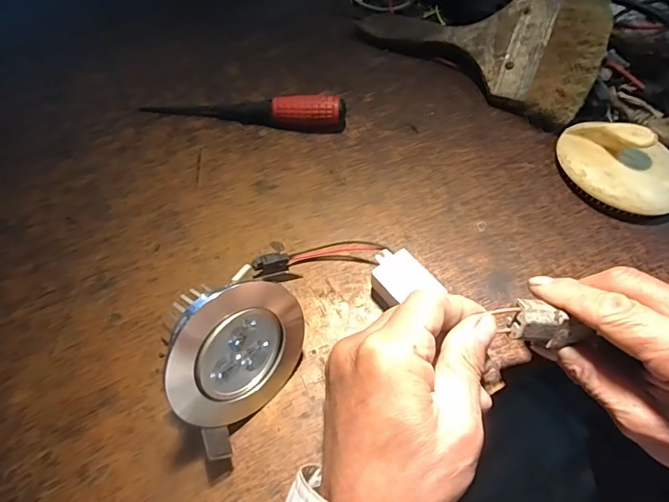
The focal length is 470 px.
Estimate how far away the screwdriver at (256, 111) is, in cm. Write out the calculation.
Edge pixels: (139, 109), (346, 109)
Real span across the line of sight ≈ 16.9 cm
Span in pixels = 346 - 139 = 207 px
Depth = focal length * real span / span in pixels = 470 * 16.9 / 207 = 38.4 cm
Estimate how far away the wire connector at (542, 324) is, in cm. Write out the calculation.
Edge pixels: (509, 322), (568, 322)
Real span across the line of sight ≈ 3.3 cm
Span in pixels = 568 - 509 = 59 px
Depth = focal length * real span / span in pixels = 470 * 3.3 / 59 = 26.3 cm
